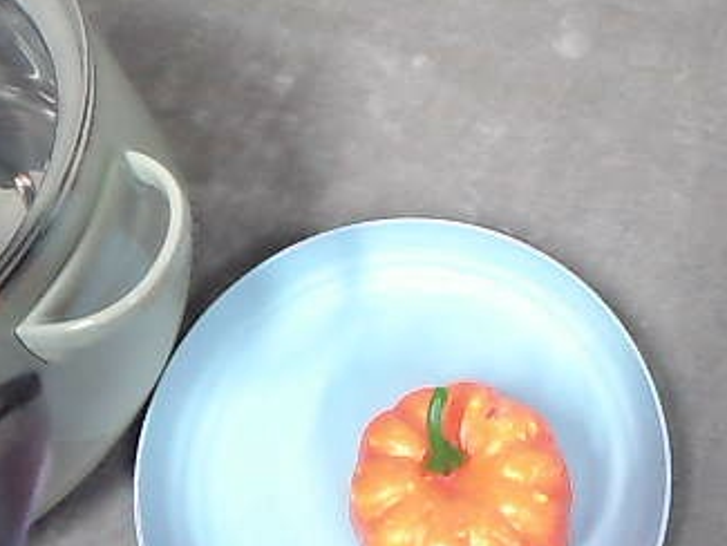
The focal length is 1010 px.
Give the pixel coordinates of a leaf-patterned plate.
Not visible.
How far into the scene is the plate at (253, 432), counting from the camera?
Approximately 41.7 centimeters.
